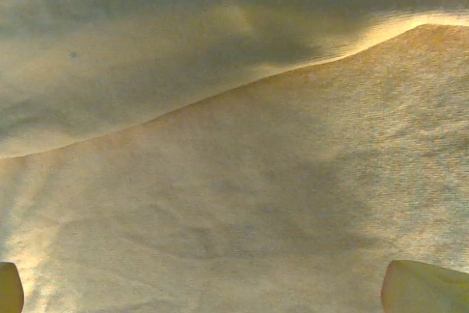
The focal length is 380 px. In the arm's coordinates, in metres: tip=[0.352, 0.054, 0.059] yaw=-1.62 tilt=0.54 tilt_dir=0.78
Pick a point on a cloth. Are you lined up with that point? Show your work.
Cloth: at (130, 113)
Spot straight below the gripper: (254, 223)
Gap right in the image: about -0.050 m
Gap up in the image: about 0.040 m
Image right, in the arm's axes = (cos(yaw), sin(yaw)) = (cos(-1.62), sin(-1.62)) = (-0.049, -0.999)
Image up, in the arm's axes = (-sin(yaw), cos(yaw)) = (0.999, -0.049)
Move = gap right * image right + gap up * image up = -0.050 * (-0.049, -0.999) + 0.040 * (0.999, -0.049) = (0.042, 0.048) m
New position = tip + move = (0.352, 0.054) + (0.042, 0.048) = (0.394, 0.102) m
Distance to move = sqrt(0.042^2 + 0.048^2) = 0.064 m
Lined up (within 0.02 m)? 0.064 >= 0.02, so no
